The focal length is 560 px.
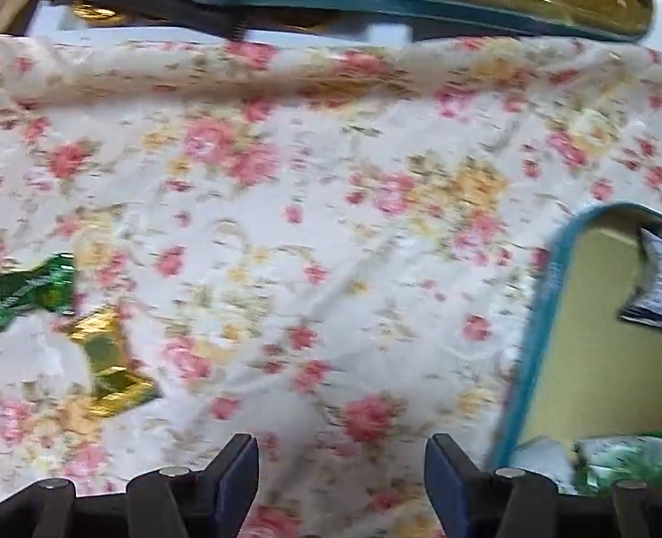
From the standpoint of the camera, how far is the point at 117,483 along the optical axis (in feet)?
0.838

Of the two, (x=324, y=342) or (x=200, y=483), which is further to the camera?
(x=324, y=342)

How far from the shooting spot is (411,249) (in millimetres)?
286

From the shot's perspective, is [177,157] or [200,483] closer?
[200,483]

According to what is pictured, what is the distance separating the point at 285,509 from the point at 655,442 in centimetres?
19.5

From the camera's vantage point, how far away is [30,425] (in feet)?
0.855

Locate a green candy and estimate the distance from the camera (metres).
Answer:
[29,292], 0.262 metres

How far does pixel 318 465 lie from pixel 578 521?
0.628 feet

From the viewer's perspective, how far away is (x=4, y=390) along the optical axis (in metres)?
0.264

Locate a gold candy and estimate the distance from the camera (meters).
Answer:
(112, 365), 0.255 meters

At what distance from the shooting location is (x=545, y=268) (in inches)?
10.78

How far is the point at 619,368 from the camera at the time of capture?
274 mm

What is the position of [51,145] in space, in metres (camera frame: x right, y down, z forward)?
(-0.164, -0.075, 0.293)

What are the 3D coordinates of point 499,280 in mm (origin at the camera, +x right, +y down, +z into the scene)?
(88, 5, 282)

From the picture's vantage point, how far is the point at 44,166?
11.43 inches

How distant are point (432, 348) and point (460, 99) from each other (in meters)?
0.142

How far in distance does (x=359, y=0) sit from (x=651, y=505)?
0.272 meters

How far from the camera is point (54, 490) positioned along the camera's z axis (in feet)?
0.283
